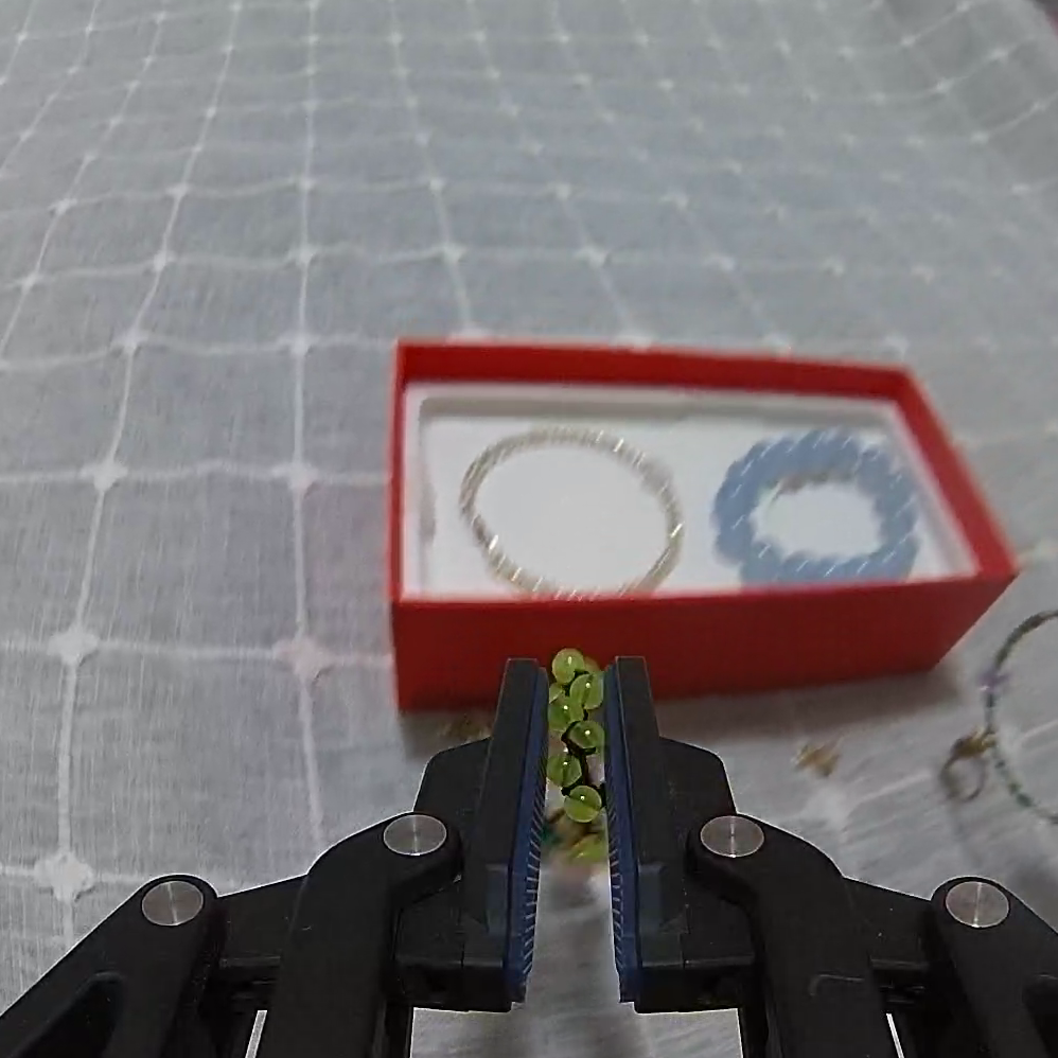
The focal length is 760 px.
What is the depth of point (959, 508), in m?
0.224
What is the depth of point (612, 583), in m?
0.199
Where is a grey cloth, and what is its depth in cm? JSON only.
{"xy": [97, 207], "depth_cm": 32.5}
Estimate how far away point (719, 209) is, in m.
0.424
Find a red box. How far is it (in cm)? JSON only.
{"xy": [751, 637], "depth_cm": 20.1}
